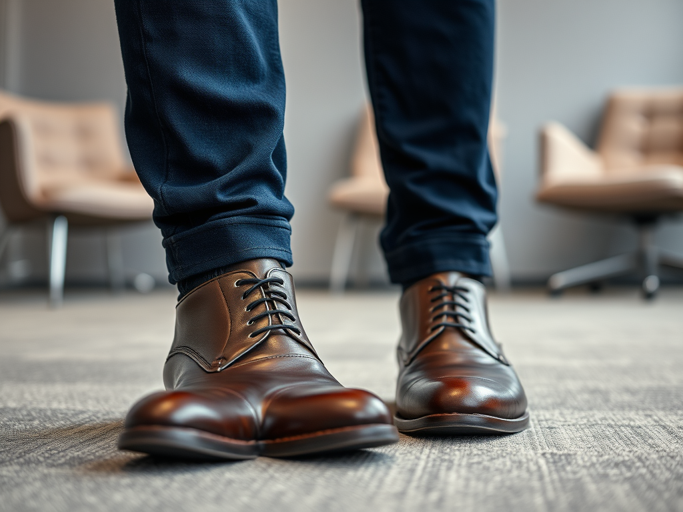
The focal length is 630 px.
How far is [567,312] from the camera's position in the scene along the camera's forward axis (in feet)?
5.60

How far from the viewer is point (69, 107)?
2889mm

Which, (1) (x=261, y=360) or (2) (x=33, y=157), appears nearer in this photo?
(1) (x=261, y=360)

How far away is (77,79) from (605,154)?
2.54 m

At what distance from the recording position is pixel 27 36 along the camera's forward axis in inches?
126

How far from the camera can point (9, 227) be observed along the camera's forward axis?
7.47 feet

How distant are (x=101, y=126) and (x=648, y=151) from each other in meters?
2.39

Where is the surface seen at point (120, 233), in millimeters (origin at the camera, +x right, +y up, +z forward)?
(-1086, 110, 3098)

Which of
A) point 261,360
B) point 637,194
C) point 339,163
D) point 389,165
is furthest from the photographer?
point 339,163

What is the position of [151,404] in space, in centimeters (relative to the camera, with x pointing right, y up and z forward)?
(-10, -8, 35)

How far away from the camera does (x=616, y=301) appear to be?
2098mm

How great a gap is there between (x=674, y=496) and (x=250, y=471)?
223 millimetres

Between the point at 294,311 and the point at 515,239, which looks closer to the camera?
the point at 294,311

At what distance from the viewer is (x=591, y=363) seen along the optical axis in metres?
0.86

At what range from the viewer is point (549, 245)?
2.88 m

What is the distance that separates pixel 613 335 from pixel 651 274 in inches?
43.7

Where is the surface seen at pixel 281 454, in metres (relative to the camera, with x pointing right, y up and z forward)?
(-0.04, -0.12, 0.37)

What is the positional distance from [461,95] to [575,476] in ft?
1.31

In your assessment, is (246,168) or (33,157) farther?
(33,157)

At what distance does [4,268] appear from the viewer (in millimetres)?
3082

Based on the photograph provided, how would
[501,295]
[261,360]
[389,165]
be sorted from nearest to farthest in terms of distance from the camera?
[261,360], [389,165], [501,295]

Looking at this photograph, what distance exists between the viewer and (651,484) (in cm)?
34

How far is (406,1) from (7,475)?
53 centimetres
